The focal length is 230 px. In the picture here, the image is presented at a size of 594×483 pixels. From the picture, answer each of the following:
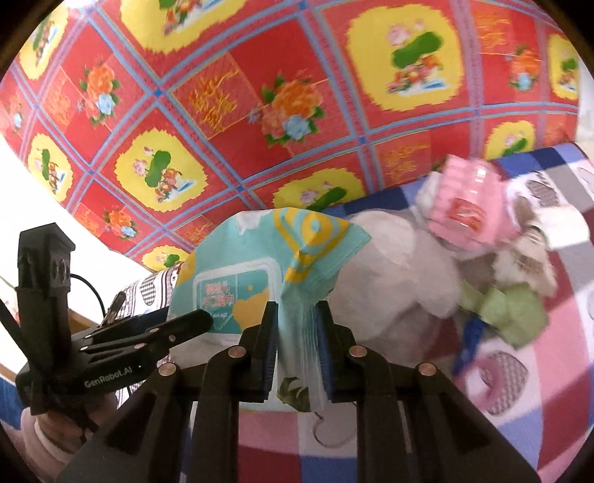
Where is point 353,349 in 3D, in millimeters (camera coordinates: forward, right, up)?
(79, 21, -38)

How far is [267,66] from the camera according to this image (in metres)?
0.144

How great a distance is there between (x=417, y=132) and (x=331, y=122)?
0.094 m

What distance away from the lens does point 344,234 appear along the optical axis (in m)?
0.131

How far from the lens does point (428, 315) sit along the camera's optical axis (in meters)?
0.156

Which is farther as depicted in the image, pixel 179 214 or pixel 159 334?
pixel 179 214

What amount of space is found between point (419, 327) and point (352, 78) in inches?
8.50

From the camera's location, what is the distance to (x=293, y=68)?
14.7 centimetres

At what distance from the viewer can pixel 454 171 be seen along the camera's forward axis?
168mm

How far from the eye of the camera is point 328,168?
23.7cm

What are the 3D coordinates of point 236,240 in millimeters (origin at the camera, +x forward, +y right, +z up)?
(170, -47, 6)

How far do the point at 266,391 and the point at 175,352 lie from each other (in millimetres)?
119

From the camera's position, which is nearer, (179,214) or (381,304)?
(381,304)

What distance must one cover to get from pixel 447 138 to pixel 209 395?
0.961ft

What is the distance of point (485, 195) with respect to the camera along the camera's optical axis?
0.450 feet

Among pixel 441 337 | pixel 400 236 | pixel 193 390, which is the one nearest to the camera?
pixel 193 390

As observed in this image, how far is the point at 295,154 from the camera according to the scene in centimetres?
22.2
